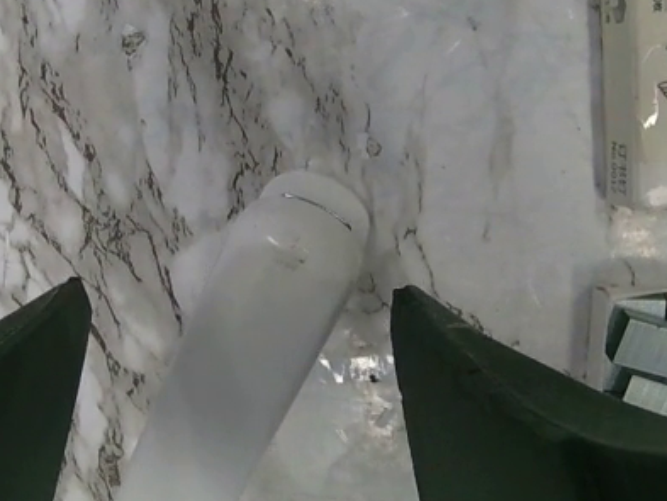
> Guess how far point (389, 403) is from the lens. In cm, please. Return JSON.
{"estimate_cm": 19.1}
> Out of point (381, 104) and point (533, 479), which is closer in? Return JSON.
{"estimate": "point (533, 479)"}
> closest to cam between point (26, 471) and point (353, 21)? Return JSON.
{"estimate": "point (26, 471)"}
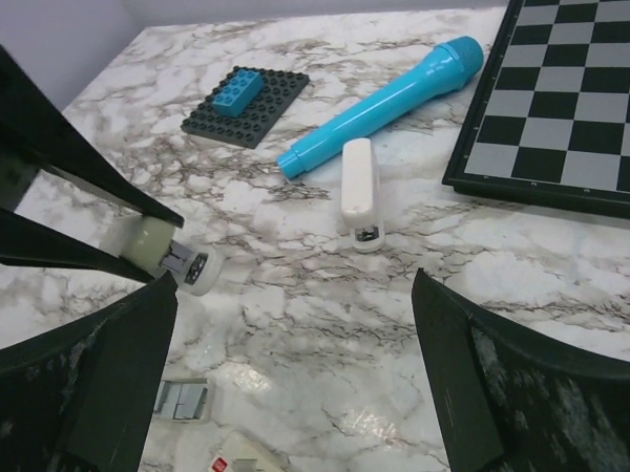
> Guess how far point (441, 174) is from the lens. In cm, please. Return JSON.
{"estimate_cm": 37.8}
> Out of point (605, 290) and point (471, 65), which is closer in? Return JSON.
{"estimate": "point (605, 290)"}
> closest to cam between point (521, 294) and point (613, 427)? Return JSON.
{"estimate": "point (613, 427)"}
